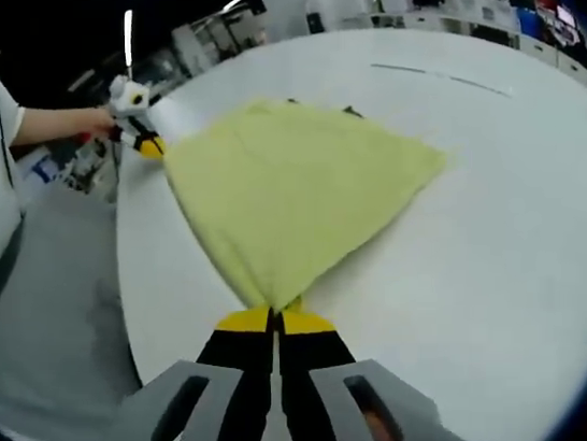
does the spot at 99,95 sit closer to the lens than the spot at 244,227 does
Answer yes or no.
Answer: no
does the spot at 300,128 sit closer to the lens than the spot at 257,54 does
Answer yes or no.
Answer: yes
does the spot at 409,233 sit closer to the lens than the spot at 273,187 does
Answer yes or no.
Answer: yes
How far is the spot at 254,330 located from the spot at 300,128?
Answer: approximately 23.6 cm
Give the depth of the spot at 254,330 relative to the camera.
Answer: approximately 8.7 cm
Measure how far the spot at 409,233 and the spot at 273,187 are from each other.
Answer: approximately 12.0 cm
Work out how far the spot at 244,227 is from the spot at 99,95.
Answer: approximately 718.7 cm
